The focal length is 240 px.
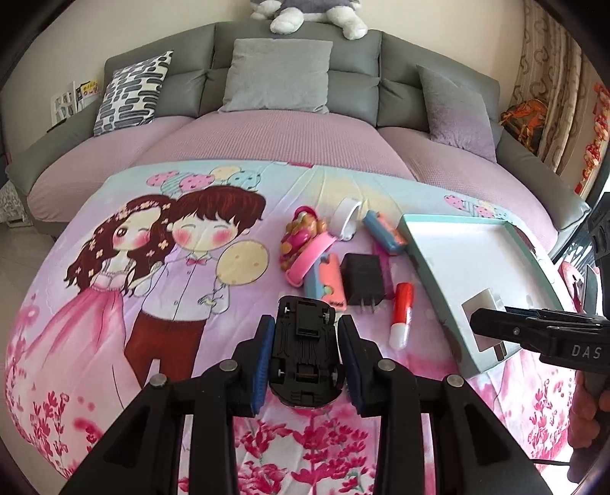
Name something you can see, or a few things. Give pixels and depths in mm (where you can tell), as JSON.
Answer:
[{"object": "adapter", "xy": [481, 304], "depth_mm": 131}, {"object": "grey sofa", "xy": [356, 53]}, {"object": "black toy car", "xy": [303, 342], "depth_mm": 113}]

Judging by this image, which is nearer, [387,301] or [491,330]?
[491,330]

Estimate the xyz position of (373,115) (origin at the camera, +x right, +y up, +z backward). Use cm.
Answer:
(30.7, 64.6, -85.0)

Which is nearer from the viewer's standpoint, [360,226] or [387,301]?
[387,301]

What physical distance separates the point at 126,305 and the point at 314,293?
20.9cm

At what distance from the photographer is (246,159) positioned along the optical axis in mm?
460

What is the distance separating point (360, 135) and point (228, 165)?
426mm

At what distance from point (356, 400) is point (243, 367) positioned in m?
0.044

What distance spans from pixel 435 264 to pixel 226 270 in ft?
0.883

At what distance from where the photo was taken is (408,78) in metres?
0.747

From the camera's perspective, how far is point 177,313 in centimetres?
21.0

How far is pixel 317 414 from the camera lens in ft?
0.536

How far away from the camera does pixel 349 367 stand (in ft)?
0.287

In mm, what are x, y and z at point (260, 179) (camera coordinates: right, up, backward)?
(-75, 141, -378)

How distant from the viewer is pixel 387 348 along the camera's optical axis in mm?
210

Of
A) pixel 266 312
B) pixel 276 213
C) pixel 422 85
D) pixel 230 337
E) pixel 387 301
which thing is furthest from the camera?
pixel 422 85

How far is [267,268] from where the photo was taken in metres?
0.262

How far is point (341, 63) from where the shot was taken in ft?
2.422
